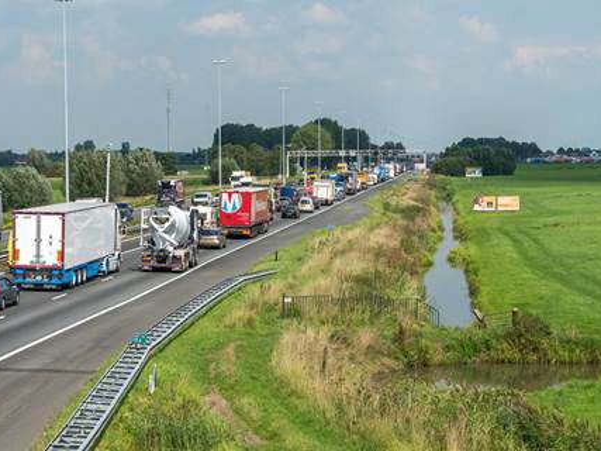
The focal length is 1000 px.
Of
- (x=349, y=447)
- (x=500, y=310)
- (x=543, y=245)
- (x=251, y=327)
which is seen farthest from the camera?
(x=543, y=245)

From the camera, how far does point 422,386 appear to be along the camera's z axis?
1255 inches

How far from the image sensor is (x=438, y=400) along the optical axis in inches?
1137

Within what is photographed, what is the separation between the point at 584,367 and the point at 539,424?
12134 mm

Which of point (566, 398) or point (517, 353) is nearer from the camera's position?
point (566, 398)

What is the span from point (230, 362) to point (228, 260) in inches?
1260

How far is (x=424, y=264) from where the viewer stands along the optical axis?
7074cm

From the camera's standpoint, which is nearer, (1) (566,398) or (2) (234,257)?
(1) (566,398)

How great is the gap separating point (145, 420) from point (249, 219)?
181ft

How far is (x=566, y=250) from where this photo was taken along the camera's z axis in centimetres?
7336

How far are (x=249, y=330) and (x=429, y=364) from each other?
6970 mm

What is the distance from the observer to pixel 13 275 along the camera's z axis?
160 ft

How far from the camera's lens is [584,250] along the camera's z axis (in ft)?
238

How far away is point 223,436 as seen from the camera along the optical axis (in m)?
22.4

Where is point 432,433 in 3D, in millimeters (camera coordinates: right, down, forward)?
(3321, 5212, 25169)

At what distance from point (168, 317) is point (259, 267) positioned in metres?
21.4

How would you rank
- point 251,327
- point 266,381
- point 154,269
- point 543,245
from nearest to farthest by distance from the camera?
point 266,381 < point 251,327 < point 154,269 < point 543,245

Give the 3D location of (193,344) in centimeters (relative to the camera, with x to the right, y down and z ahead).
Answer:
(-365, 406, 3419)

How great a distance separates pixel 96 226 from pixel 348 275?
1335 cm

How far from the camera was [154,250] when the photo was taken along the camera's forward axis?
56474 mm

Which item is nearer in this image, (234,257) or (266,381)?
(266,381)

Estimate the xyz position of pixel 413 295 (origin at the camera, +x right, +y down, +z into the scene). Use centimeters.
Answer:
(573, 354, 5100)

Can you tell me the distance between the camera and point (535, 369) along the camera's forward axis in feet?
123
